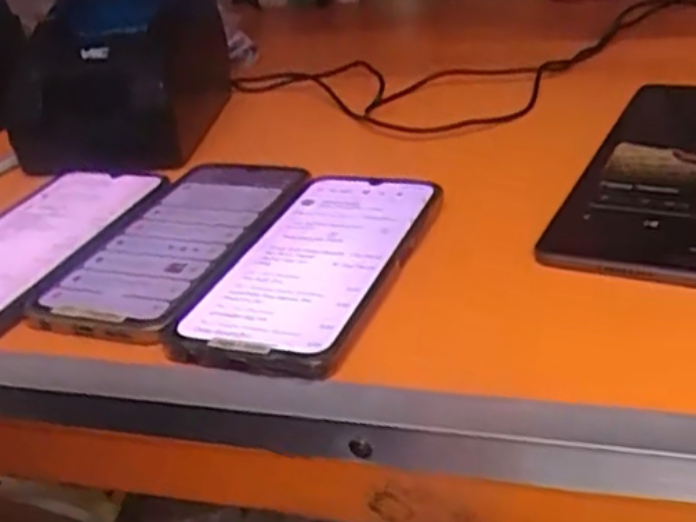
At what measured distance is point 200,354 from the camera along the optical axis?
35.5 cm

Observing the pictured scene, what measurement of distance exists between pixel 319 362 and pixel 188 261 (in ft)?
0.38

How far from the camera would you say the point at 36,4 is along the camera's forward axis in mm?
920

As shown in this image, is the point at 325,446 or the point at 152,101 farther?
the point at 152,101

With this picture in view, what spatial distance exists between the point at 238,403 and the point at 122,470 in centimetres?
7.4

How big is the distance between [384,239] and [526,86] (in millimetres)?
276

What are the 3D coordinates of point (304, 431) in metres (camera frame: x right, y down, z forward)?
(-0.016, 0.064, 0.318)

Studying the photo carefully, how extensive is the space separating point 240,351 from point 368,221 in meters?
0.12

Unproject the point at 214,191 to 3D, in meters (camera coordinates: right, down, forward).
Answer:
(-0.077, -0.041, 0.494)

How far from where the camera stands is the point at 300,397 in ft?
1.07

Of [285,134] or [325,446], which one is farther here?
[285,134]

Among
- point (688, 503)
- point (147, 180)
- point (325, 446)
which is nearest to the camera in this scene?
point (688, 503)

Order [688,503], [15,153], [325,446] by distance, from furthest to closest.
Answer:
[15,153] > [325,446] > [688,503]

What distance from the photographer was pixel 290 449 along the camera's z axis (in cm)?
32.5

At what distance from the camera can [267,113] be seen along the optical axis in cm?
69.0

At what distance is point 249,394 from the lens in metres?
0.33

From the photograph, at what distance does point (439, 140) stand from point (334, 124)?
0.318 feet

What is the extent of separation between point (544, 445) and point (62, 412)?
19.6 centimetres

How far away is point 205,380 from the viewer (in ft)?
1.12

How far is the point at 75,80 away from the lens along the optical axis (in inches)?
22.32

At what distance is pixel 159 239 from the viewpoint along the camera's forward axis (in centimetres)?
44.3

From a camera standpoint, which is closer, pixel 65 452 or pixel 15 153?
pixel 65 452

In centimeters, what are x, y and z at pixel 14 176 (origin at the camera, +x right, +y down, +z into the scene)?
(-22.8, -5.8, 58.4)
